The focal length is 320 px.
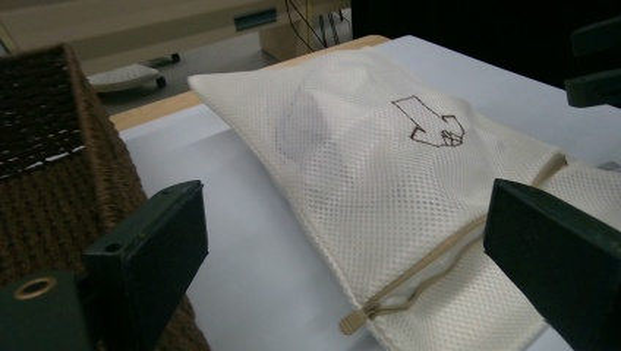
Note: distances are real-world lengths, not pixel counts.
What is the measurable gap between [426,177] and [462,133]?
0.074 metres

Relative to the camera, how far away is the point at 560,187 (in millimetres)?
288

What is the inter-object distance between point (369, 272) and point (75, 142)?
0.354 m

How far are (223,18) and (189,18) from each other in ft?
0.467

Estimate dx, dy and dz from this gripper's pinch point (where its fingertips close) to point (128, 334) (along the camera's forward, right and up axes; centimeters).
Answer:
(-5.0, -4.6, -2.4)

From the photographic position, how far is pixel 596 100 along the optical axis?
0.750 feet

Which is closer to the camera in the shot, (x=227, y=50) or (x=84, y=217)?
(x=84, y=217)

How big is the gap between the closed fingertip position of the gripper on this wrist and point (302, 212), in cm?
13.6

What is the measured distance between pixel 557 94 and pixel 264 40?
1827 millimetres

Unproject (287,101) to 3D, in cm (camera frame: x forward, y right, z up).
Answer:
(31.2, -2.3, 7.3)

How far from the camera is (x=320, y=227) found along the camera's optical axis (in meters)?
0.235

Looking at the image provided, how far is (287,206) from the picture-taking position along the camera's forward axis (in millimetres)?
298

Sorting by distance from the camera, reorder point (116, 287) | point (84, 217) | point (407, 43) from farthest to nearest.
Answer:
point (407, 43) → point (84, 217) → point (116, 287)

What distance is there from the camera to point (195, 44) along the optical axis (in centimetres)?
138.5

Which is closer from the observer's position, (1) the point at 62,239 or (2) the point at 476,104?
(1) the point at 62,239

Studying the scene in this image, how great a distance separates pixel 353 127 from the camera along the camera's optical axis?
25.5 centimetres

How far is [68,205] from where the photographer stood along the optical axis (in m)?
0.304

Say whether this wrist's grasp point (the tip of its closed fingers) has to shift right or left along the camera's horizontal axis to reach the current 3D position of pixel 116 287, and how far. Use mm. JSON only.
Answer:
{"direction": "left", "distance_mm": 47}

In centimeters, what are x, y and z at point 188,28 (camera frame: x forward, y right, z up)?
(133.1, -51.6, 62.1)

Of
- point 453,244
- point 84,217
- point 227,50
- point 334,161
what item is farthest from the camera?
point 227,50

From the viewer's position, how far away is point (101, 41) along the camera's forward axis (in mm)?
1195

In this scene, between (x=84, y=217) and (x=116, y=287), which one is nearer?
(x=116, y=287)

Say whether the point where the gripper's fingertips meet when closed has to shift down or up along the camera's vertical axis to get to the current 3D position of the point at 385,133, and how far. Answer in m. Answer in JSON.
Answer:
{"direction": "up", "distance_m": 0.040}

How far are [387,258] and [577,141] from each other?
0.299 meters

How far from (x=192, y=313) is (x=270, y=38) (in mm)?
1922

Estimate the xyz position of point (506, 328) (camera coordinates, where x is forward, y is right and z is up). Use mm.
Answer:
(212, 131, -103)

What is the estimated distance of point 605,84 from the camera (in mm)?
223
